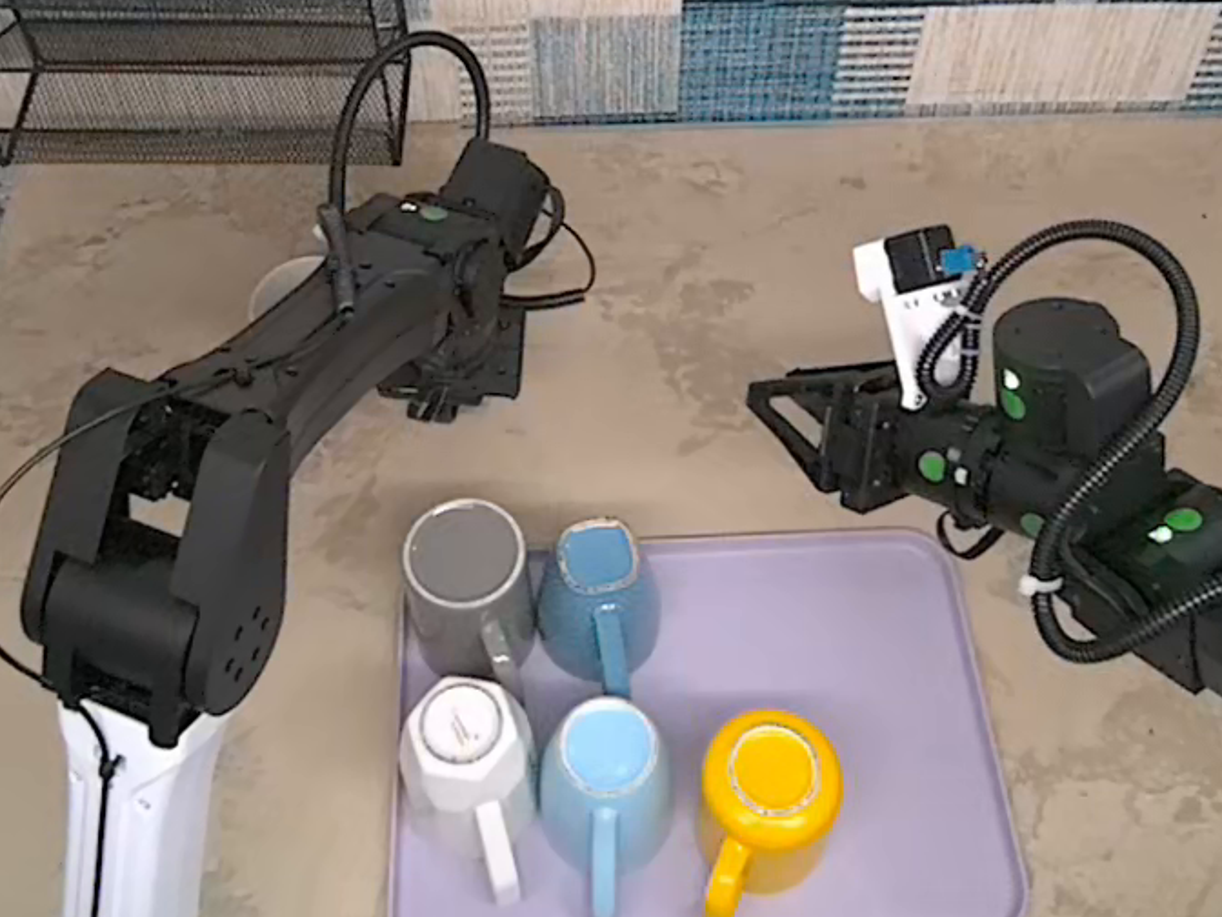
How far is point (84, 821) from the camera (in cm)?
59.8
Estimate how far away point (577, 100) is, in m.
1.253
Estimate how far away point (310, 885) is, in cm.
83.2
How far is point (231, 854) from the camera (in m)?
0.847
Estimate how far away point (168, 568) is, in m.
0.566
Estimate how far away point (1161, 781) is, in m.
0.870
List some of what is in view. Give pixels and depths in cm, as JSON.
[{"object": "black mug", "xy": [526, 231], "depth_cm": 84.7}, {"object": "teal blue patterned mug", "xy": [597, 610], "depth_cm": 84.8}, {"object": "yellow mug", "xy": [775, 783], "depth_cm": 77.1}, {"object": "grey mug", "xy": [464, 566], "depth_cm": 84.6}, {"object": "lavender silicone tray mat", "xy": [813, 757], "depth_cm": 78.3}, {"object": "white mug", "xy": [466, 765], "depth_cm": 76.9}]
